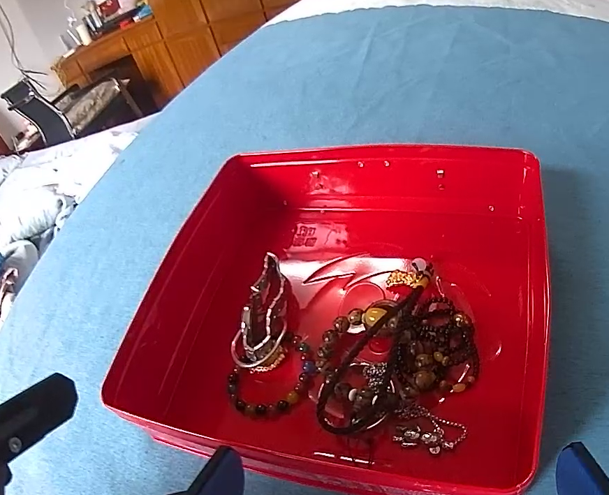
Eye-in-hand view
[request] At what distance from the camera does the spot at pixel <263, 318> appear? Measure in meters.
[reply] 0.29 m.
[request] Quick one: depth of the spot at <499, 246>? Measure in meters.
[reply] 0.29 m.
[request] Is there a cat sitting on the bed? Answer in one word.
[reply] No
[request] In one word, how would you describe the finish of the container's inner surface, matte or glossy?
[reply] Glossy
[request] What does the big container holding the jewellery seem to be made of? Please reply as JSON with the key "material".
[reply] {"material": "plastic"}
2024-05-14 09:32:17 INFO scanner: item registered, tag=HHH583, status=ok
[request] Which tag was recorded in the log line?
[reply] The tag was HHH583
[request] From the camera, how far is the red tray at pixel <169, 301>? Measure in meters.
[reply] 0.29 m.
